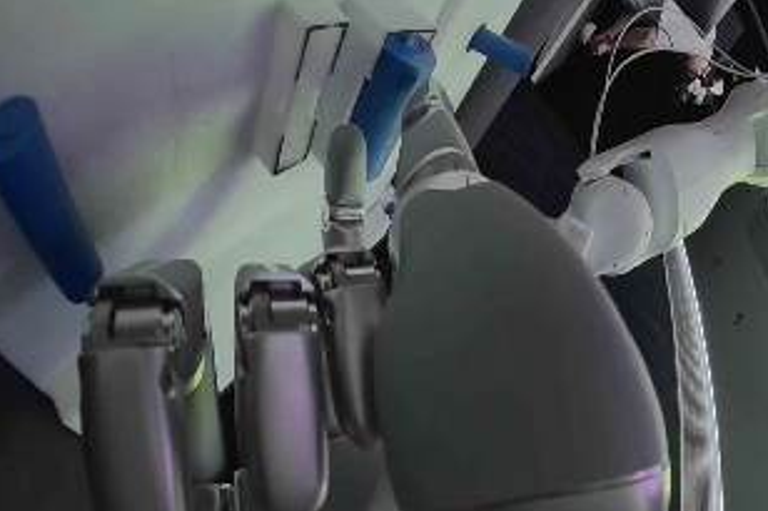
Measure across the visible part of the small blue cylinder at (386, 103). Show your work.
Actual size ≈ 1.8 cm
Edges: (360, 90), (402, 112)
Size in pixels = √((402 - 360)² + (112 - 90)²) = 47 px
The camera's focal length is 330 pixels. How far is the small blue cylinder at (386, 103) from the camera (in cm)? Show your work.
Depth = focal length · actual size / size in pixels = 330 · 1.8 / 47 = 12.6 cm
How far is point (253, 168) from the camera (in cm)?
13.3
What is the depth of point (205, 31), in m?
0.074
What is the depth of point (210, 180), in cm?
11.4
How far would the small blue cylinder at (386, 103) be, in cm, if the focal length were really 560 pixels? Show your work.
Depth = focal length · actual size / size in pixels = 560 · 1.8 / 47 = 21.4 cm
